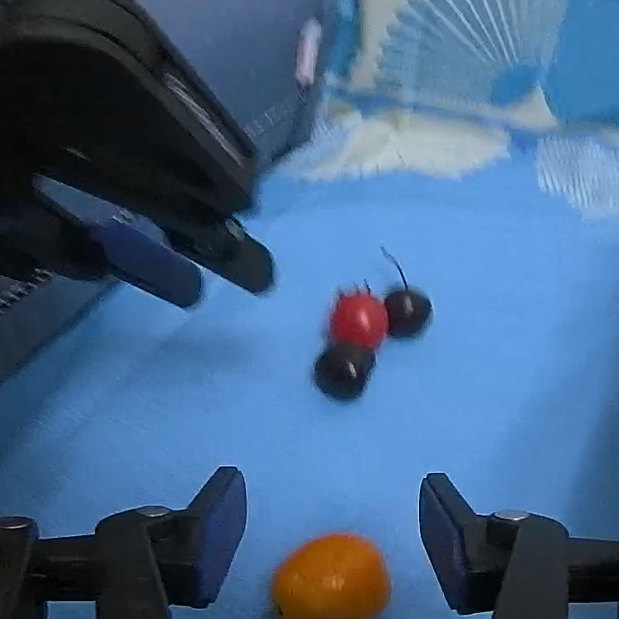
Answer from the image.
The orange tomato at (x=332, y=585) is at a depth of 20 centimetres.
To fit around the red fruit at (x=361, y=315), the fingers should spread 3 centimetres.
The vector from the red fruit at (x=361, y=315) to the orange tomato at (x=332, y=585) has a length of 15 centimetres.
